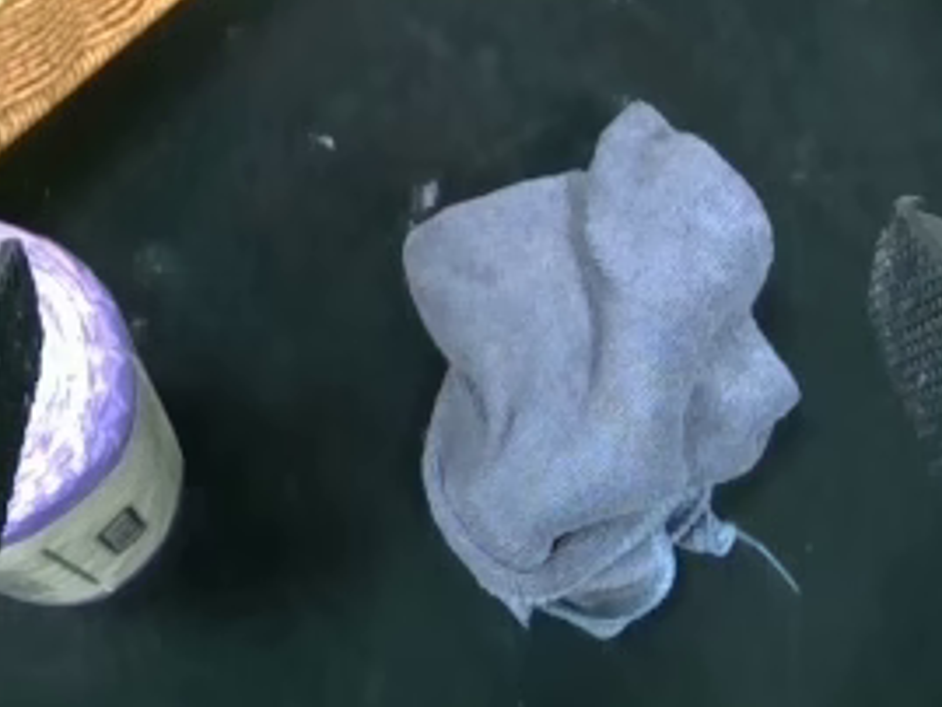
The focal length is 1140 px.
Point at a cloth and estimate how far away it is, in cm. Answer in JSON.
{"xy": [614, 372], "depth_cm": 26.5}
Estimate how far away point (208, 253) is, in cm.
32.8
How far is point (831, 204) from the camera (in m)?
0.352
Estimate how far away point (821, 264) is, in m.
0.344
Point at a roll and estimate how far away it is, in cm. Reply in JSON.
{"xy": [99, 393], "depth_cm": 20.2}
